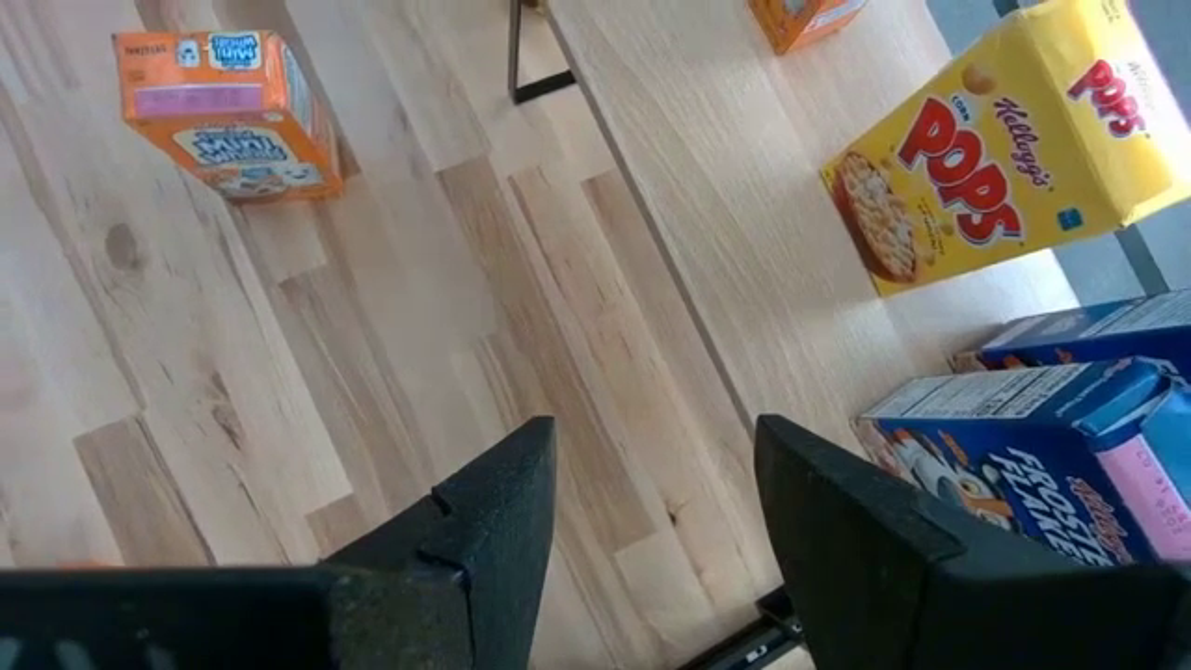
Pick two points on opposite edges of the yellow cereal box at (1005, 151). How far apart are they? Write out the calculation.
Actual size ≈ 7.2 cm
Edge pixels: (961, 57), (1049, 246)
Size in the image = √((1049 - 961)² + (246 - 57)²) = 208 px
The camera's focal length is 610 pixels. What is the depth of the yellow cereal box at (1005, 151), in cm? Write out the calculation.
Distance = focal length · actual size / size in the image = 610 · 7.2 / 208 = 21.1 cm
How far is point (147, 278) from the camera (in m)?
0.378
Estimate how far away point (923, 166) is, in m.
0.241
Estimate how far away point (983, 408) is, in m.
0.214
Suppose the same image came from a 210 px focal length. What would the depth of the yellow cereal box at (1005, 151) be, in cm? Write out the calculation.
Distance = focal length · actual size / size in the image = 210 · 7.2 / 208 = 7.3 cm
